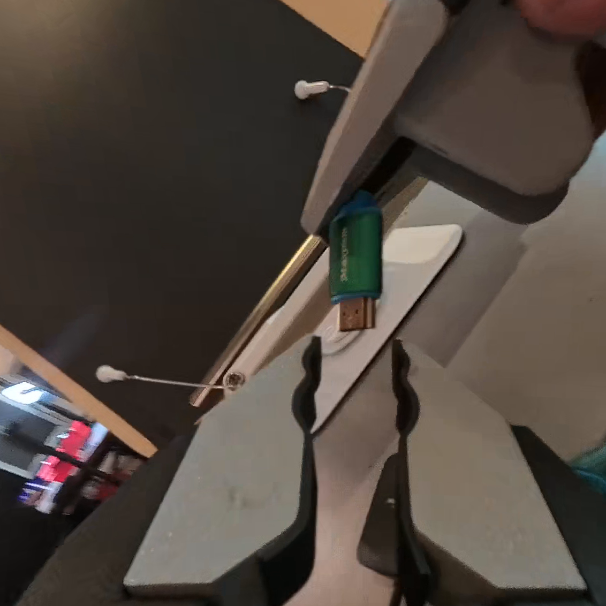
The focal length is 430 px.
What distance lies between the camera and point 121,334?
0.298m

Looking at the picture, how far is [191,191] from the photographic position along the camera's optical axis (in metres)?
0.315

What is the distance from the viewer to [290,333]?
0.268 metres

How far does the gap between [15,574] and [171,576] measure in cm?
222.1

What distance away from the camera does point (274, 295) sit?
282 millimetres

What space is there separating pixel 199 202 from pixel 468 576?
0.291 meters

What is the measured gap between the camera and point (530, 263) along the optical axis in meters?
0.260

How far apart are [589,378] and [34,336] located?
0.328m

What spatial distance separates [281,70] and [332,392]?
232 mm

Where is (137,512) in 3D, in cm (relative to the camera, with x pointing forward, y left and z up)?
(7.4, 2.9, -3.7)

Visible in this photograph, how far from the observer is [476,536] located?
0.204ft

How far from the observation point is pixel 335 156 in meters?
0.129

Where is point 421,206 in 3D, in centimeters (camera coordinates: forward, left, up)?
(48.1, -13.0, 10.1)

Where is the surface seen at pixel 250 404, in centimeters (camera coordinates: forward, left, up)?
(10.0, 1.2, -2.4)

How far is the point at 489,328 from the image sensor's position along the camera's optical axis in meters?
0.250

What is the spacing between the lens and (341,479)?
0.271m
